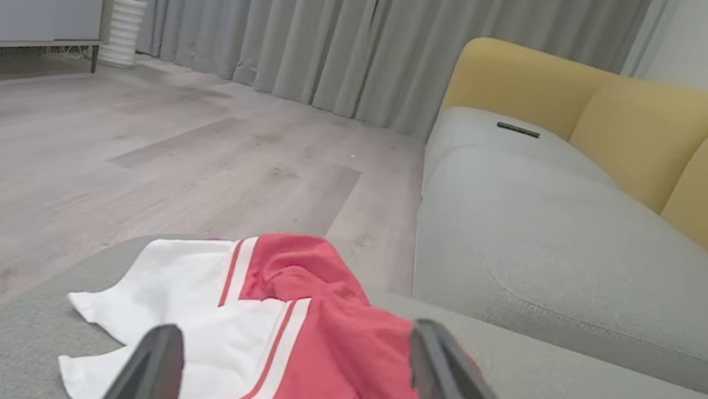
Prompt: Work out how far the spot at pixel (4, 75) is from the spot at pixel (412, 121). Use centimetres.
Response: Approx. 241 cm

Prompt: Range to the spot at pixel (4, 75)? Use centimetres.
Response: Approx. 239 cm

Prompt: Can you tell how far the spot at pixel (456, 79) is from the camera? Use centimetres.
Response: Approx. 306 cm

